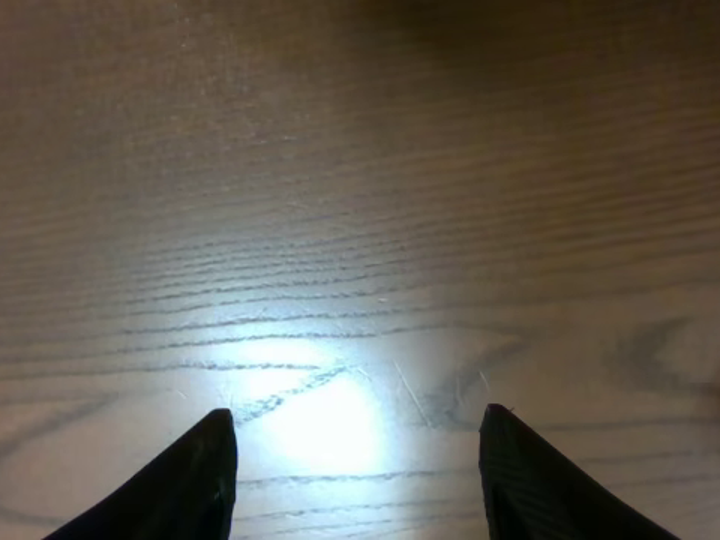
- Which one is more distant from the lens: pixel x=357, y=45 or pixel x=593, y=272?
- pixel x=593, y=272
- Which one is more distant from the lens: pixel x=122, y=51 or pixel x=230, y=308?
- pixel x=230, y=308
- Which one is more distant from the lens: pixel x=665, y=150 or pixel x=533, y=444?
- pixel x=665, y=150
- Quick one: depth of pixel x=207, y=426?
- 0.082 m
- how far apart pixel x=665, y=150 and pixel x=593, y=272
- 0.058 m
